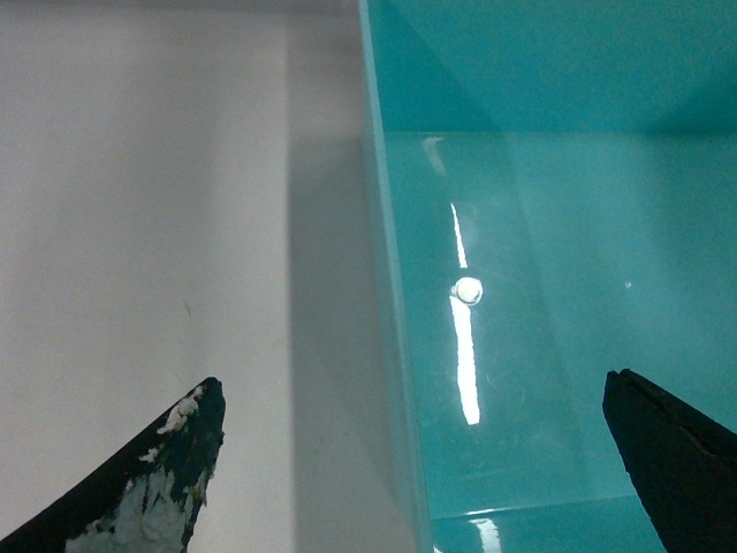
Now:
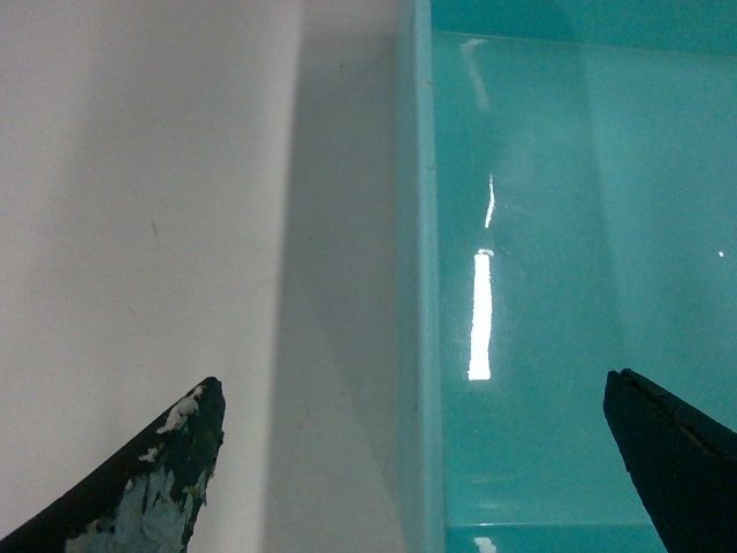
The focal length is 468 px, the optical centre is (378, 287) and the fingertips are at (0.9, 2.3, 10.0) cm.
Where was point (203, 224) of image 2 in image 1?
[226, 300]
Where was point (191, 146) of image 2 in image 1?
[210, 240]
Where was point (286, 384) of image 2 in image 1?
[305, 422]
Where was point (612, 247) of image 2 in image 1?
[544, 286]
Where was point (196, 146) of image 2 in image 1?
[213, 240]
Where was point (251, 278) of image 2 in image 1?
[267, 339]
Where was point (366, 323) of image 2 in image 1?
[362, 367]
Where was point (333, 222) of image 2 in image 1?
[327, 289]
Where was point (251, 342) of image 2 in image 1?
[275, 392]
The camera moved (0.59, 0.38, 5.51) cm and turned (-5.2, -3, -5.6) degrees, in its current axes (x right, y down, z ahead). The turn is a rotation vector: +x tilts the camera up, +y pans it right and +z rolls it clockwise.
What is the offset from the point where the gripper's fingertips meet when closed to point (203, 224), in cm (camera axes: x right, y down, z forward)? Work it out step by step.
In image 1: (226, 300)
Lens distortion: small
With the camera's turn undone = (226, 300) rotated by (5.2, 3, 5.6) degrees = (254, 244)
Shift in x = 254 - 203 = 51 px
Pixels from centre = 254 - 378 = -124 px
Depth = (focal length * move right - pixels from centre * move ahead) / shift = (468 * 0.59 - (-124) * 5.51) / 51 = (276.12 - (-683.24)) / 51 = 959.36 / 51 = 18.8 cm
Right of the camera = (x - centre x) * depth / focal length = (203 - 378) * 18.8 / 468 = -7.0 cm
Down from the camera = (y - centre y) * depth / focal length = (224 - 287) * 18.8 / 468 = -2.5 cm
From the fingertips = (right, down, depth) - fingertips = (-7.0, -2.5, 18.8) - (0.9, 2.3, 10.0) = (-7.9, -4.8, 8.8) cm
Between the fingers? no
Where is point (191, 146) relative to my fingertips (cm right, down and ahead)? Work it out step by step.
In image 1: (210, 240)
Lens distortion: small
With the camera's turn undone = (210, 240) rotated by (5.2, 3, 5.6) degrees = (242, 183)
Shift in x = 242 - 191 = 51 px
Pixels from centre = 242 - 378 = -136 px
Depth = (focal length * move right - pixels from centre * move ahead) / shift = (468 * 0.59 - (-136) * 5.51) / 51 = (276.12 - (-749.36)) / 51 = 1025.48 / 51 = 20.1 cm
Right of the camera = (x - centre x) * depth / focal length = (191 - 378) * 20.1 / 468 = -8.0 cm
Down from the camera = (y - centre y) * depth / focal length = (146 - 287) * 20.1 / 468 = -6.1 cm
From the fingertips = (right, down, depth) - fingertips = (-8.0, -6.1, 20.1) - (0.9, 2.3, 10.0) = (-8.9, -8.4, 10.1) cm
Between the fingers? no
